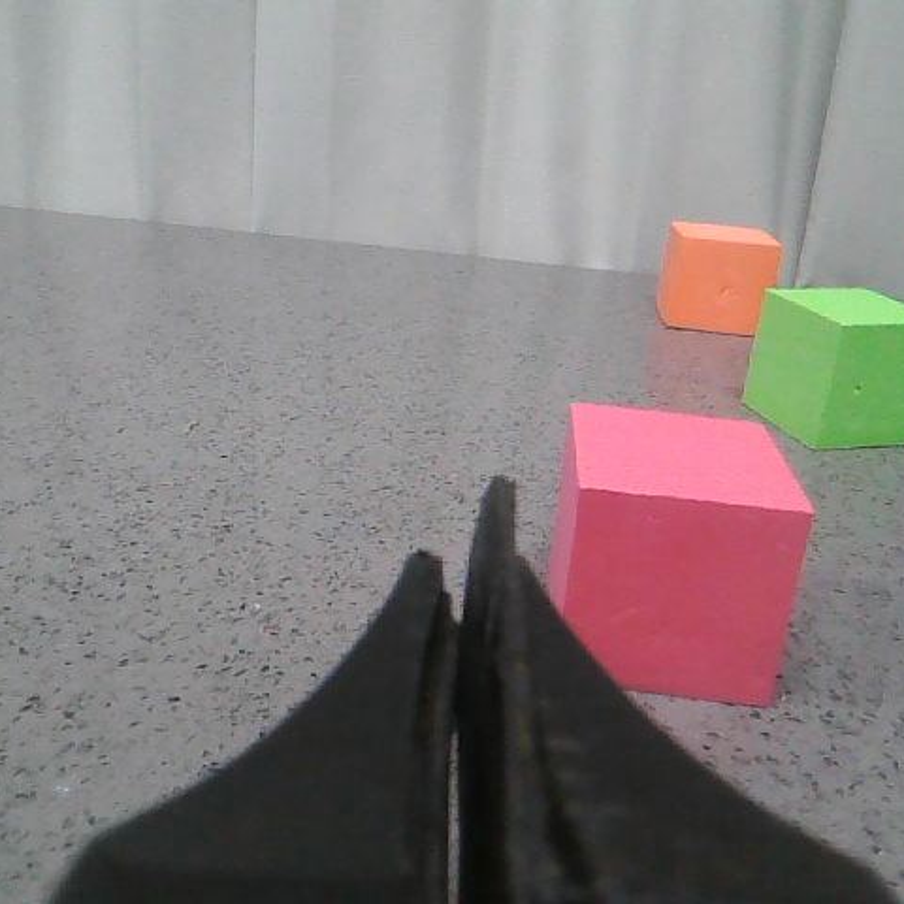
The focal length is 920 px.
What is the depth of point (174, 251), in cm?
67.8
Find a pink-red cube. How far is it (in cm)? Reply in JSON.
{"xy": [686, 513], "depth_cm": 23.6}
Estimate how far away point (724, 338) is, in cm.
59.4
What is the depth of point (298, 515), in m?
0.329
